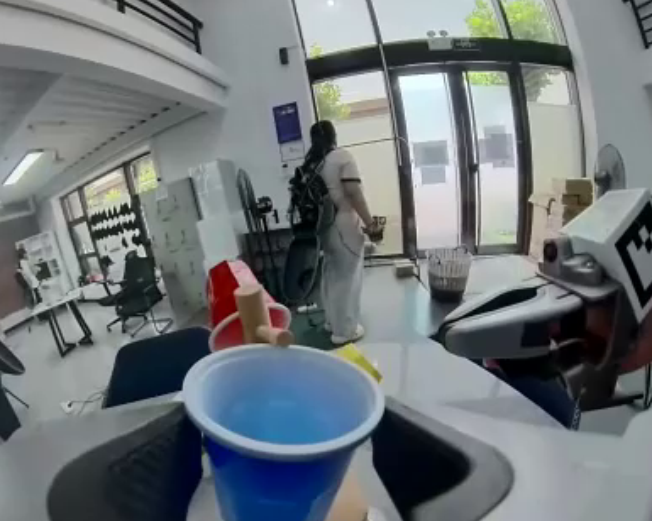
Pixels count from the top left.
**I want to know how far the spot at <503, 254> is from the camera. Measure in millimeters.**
About 3280 millimeters.

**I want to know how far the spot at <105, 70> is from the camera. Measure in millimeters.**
About 1220 millimeters.

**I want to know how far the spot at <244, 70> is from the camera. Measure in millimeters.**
About 2727 millimeters.

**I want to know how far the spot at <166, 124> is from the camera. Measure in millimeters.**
About 2959 millimeters.

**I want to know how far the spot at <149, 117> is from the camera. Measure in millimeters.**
About 2924 millimeters.

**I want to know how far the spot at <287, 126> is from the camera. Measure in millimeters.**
About 2887 millimeters.

